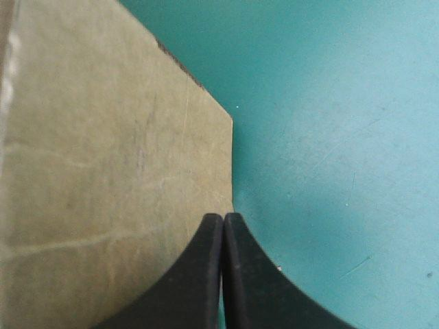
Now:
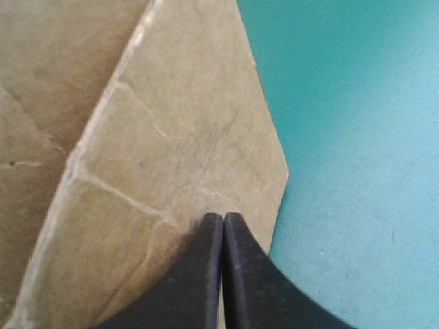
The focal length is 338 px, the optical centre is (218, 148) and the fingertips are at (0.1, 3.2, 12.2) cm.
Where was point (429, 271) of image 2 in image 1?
[381, 210]
